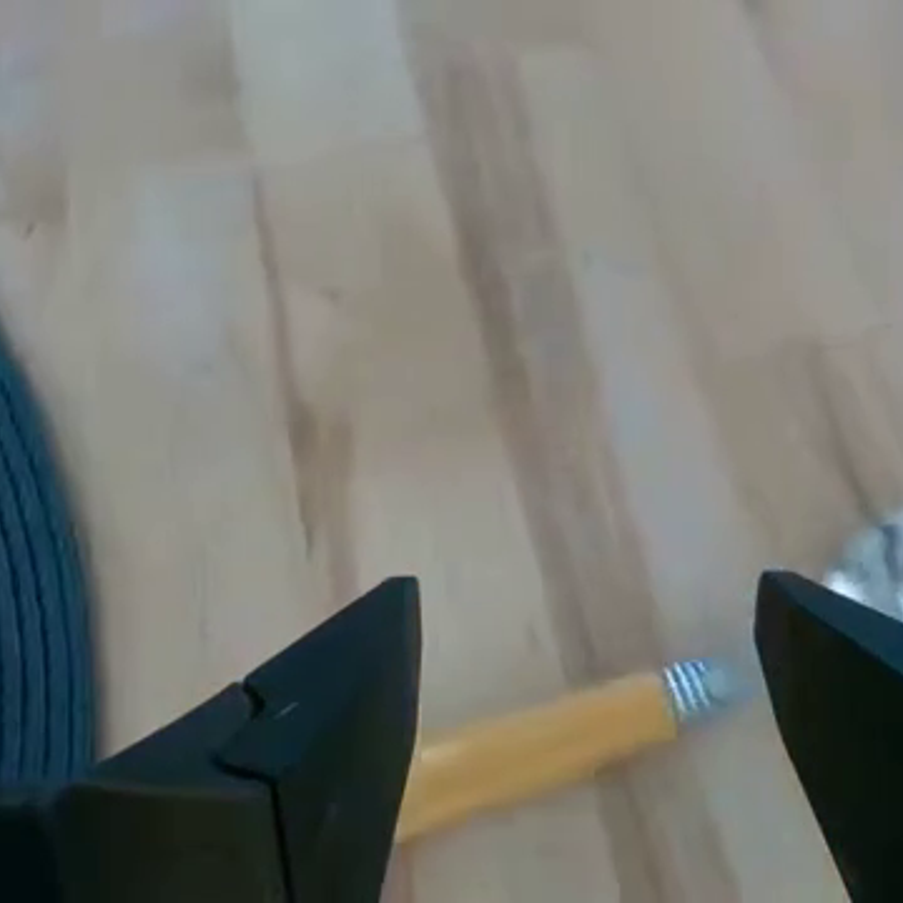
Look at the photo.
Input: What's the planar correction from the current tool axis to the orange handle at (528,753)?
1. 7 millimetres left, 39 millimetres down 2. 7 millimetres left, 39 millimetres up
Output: 1
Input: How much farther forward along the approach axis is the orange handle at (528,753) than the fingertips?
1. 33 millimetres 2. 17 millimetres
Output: 2
